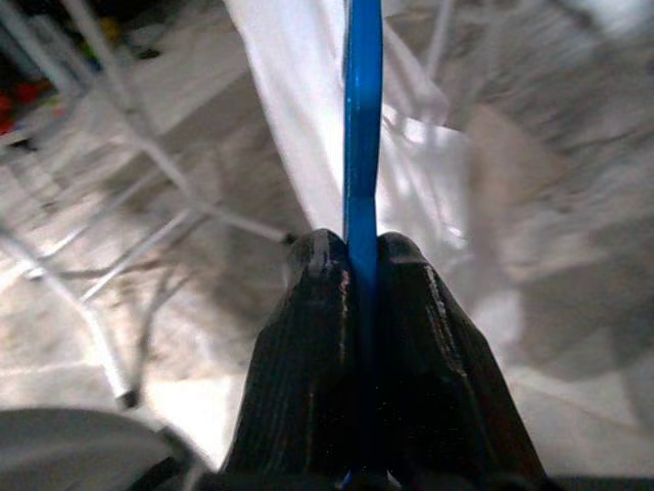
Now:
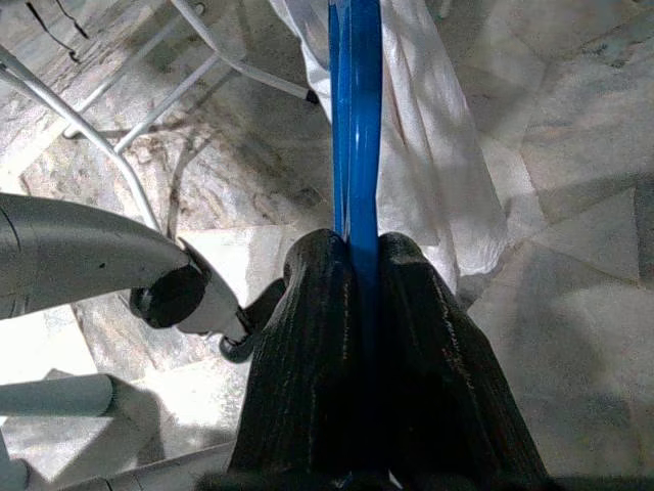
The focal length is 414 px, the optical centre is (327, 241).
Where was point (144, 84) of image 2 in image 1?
[119, 224]
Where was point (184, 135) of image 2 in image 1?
[157, 277]
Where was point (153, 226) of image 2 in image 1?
[116, 377]
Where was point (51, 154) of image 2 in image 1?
[7, 298]
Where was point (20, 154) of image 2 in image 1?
out of view
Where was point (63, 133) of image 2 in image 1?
[23, 276]
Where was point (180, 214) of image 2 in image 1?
[149, 362]
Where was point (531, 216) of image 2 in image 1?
[517, 358]
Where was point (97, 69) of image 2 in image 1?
[72, 208]
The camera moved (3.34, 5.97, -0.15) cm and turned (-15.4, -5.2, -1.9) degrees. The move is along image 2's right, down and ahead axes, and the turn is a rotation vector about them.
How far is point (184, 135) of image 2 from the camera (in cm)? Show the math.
Match in image 1: (157, 277)
Lens distortion: small
Without the rotation = (157, 277) rotated by (15.4, 5.2, 1.9) degrees = (198, 160)
Shift in y = 160 - 135 = 25 px
Pixels from centre = 160 - 241 = -81 px
Depth = (focal length * move down - pixels from centre * move ahead) / shift = (414 * 5.97 - (-81) * (-0.15)) / 25 = (2471.58 - 12.15) / 25 = 2459.43 / 25 = 98.4 cm
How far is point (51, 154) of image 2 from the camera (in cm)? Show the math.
Match in image 1: (7, 298)
Lens distortion: small
Without the rotation = (7, 298) rotated by (15.4, 5.2, 1.9) degrees = (63, 176)
Shift in y = 176 - 154 = 22 px
Pixels from centre = 176 - 241 = -65 px
Depth = (focal length * move down - pixels from centre * move ahead) / shift = (414 * 5.97 - (-65) * (-0.15)) / 22 = (2471.58 - 9.75) / 22 = 2461.83 / 22 = 111.9 cm
